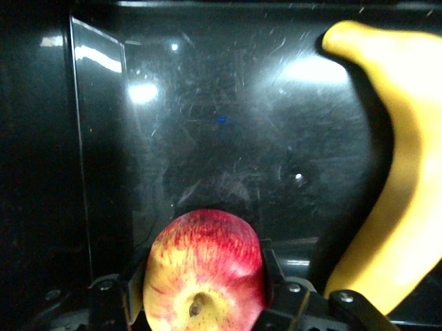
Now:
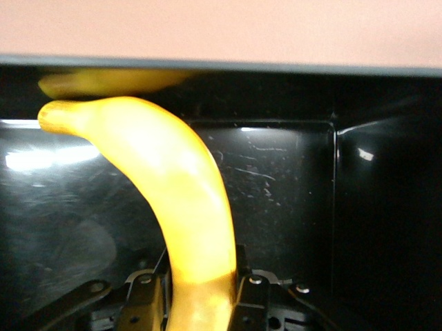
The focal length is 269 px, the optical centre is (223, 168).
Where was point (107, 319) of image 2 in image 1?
on the gripper
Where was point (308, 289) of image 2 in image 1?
on the gripper
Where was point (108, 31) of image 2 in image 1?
out of view
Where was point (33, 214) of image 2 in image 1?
[180, 97]
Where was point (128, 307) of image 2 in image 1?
on the gripper
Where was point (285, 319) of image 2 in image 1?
on the gripper
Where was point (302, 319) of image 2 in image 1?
on the gripper
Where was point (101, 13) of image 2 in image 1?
out of view
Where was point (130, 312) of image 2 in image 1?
on the gripper
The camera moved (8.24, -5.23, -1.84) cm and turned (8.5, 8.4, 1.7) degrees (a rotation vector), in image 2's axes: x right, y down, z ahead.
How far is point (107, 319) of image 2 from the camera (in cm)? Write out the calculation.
In image 1: it moves with the camera, so can't triangulate
Depth ≈ 10.5 cm
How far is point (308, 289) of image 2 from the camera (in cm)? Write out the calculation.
In image 1: it moves with the camera, so can't triangulate
Depth ≈ 10.9 cm
